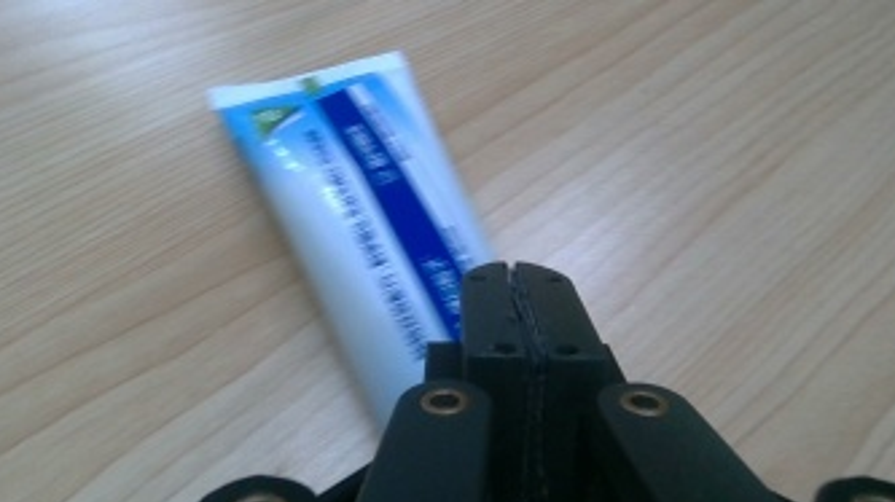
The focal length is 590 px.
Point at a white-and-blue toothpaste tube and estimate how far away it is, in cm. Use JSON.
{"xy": [331, 132], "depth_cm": 15.4}
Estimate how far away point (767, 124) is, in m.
0.193
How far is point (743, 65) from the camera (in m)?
0.205
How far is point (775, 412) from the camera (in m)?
0.149
